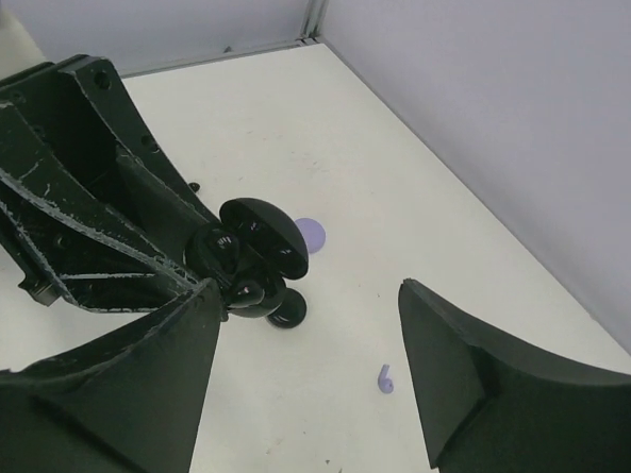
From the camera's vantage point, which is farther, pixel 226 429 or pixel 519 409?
pixel 226 429

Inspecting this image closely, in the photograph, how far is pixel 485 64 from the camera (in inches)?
24.84

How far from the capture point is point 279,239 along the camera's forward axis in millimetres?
180

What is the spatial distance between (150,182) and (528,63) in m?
0.588

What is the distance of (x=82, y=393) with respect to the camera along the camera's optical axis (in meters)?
0.060

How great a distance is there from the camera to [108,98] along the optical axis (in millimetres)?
183

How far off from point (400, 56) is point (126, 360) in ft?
2.538

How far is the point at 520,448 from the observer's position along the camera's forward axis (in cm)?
6.5

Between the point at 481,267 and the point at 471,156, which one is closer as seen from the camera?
the point at 481,267

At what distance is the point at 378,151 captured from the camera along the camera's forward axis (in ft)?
2.290

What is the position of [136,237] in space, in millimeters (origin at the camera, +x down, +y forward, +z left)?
(0, 175, 76)

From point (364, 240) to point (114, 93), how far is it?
434 mm

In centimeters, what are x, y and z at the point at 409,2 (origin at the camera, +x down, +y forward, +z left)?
(-39.2, 69.0, -15.7)

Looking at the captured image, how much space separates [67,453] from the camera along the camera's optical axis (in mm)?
60

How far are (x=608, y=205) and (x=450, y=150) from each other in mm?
259

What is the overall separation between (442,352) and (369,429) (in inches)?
15.08

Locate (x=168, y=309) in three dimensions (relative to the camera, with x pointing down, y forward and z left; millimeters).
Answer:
(20, 111, 40)

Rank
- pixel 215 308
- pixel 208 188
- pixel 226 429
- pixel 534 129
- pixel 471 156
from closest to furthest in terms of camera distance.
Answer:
pixel 215 308, pixel 226 429, pixel 208 188, pixel 534 129, pixel 471 156

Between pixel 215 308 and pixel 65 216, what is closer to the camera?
pixel 215 308

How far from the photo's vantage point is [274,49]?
2.752 feet

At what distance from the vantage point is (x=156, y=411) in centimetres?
8.9

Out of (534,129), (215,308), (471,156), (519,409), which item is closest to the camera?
(519,409)

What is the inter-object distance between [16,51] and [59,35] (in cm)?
54.9
